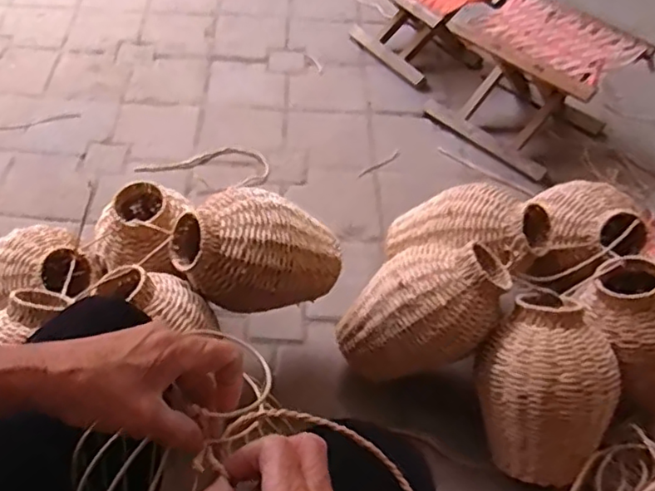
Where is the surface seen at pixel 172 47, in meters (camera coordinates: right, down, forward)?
(-0.427, -0.540, 1.606)

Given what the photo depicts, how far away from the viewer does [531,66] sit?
131.0cm

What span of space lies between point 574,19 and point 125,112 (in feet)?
3.397

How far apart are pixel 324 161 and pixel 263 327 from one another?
0.494 meters

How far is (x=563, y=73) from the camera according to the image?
1298 mm

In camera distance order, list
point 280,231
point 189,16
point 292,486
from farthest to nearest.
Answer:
point 189,16, point 280,231, point 292,486

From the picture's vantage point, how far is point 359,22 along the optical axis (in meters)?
1.838

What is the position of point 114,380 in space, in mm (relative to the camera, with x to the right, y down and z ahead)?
(-119, 75, 313)

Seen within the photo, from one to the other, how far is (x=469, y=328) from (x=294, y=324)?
12.72 inches

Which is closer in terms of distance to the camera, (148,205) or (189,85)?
(148,205)

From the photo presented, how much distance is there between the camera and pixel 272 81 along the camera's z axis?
1.584 m

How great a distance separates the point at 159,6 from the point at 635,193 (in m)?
1.328

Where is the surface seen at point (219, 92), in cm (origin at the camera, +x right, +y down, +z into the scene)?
(-28.4, -39.3, 152.9)

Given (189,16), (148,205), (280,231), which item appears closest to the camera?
(280,231)

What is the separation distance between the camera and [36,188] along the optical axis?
1210 millimetres

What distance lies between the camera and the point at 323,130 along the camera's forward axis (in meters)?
1.475

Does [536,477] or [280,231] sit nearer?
[280,231]

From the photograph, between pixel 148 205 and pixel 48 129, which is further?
pixel 48 129

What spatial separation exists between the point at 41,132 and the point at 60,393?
3.978 feet

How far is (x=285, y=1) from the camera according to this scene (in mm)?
1887

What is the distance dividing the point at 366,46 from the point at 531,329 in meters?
1.101

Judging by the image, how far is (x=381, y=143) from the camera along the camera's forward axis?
57.57 inches

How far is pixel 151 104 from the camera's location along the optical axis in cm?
144.5
